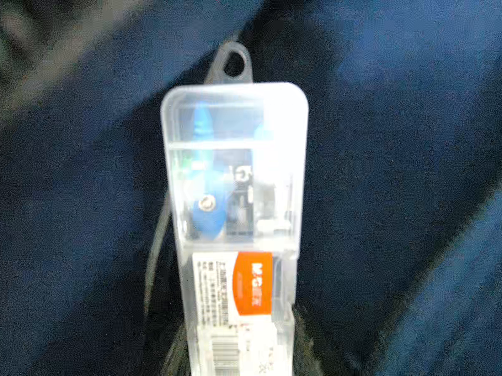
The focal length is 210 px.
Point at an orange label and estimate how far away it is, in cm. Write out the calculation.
Position in the image: (252, 274)
Edges: (232, 283), (272, 283)
Size in the image = 272 - 232 = 40 px
Real size ≈ 1.6 cm
Depth = focal length * real size / size in the image = 210 * 1.6 / 40 = 8.4 cm
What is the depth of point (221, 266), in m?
0.083
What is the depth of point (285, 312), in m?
0.087
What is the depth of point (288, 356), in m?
0.090
